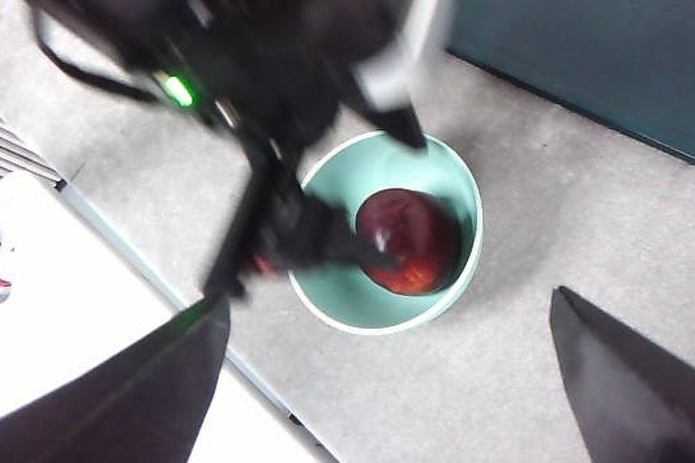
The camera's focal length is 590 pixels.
Prompt: From the tips of the fingers, how far forward along the approach axis is the dark tray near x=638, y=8?
Response: roughly 11.2 inches

Prompt: How far ahead of the fingertips is the teal bowl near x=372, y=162, measured along the gripper's pointing direction?
Response: roughly 9.8 inches

Prompt: Say the move that gets the fingers lined up with the dark tray.
Response: right 6.3 inches, up 1.2 inches

Prompt: Tell me the sideways offset of the teal bowl relative to the end effector.
Response: left 0.5 inches

